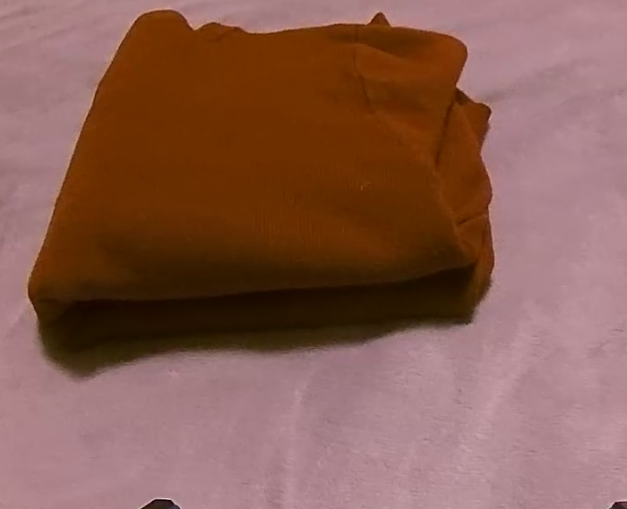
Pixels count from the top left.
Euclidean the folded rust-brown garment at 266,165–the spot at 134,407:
0.13 m
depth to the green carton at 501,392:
Not in this picture
